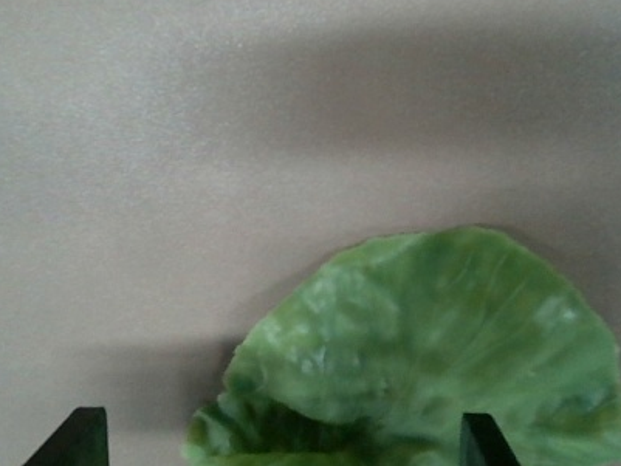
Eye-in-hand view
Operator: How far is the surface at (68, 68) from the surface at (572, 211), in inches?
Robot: Looks like 5.6 inches.
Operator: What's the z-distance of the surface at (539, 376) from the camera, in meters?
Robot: Maybe 0.163 meters.
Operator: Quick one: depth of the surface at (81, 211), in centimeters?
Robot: Looks like 17.5 centimeters.
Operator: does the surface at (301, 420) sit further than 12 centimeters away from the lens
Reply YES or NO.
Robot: YES
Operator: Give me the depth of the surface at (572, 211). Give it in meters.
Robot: Its depth is about 0.161 meters.
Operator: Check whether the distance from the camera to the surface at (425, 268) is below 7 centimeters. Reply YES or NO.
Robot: NO
